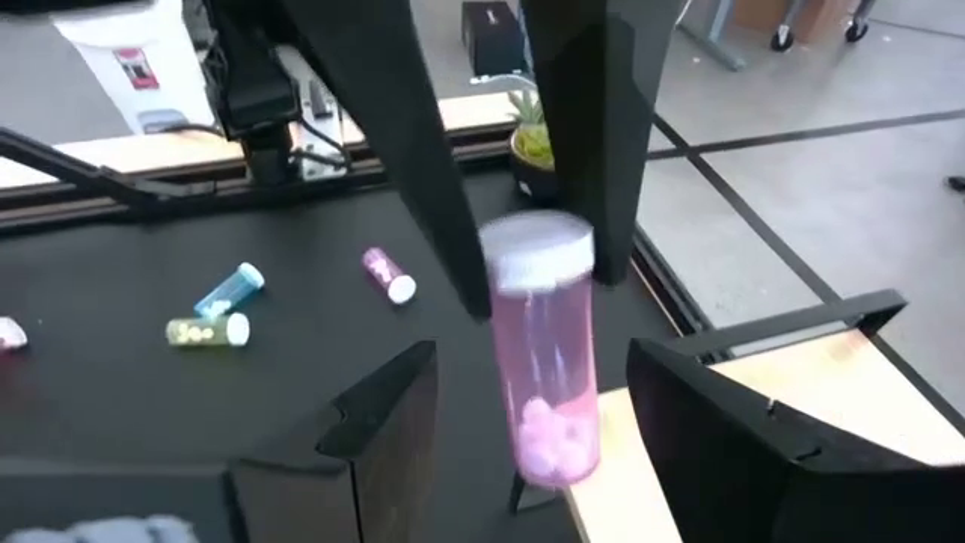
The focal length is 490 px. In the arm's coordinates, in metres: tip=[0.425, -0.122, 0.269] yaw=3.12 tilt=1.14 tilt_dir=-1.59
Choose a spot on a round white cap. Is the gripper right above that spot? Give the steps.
Round white cap: pixel (537, 242)
Spot straight below the gripper: (531, 357)
Gap right in the image ~ 0.000 m
Gap up in the image ~ 0.011 m
Image right, in the arm's axes = (cos(yaw), sin(yaw)) = (cos(3.12), sin(3.12)) = (-1.000, 0.022)
Image up, in the arm's axes = (-sin(yaw), cos(yaw)) = (-0.022, -1.000)
Move = gap right * image right + gap up * image up = 0.000 * (-1.000, 0.022) + 0.011 * (-0.022, -1.000) = (0.000, -0.011) m
Target = tip + move = (0.425, -0.122) + (0.000, -0.011) = (0.425, -0.133) m
Length of the move = sqrt(0.000**2 + (-0.011)**2) = 0.011 m
Lined up (within 0.02 m)? 0.011 < 0.02, so yes
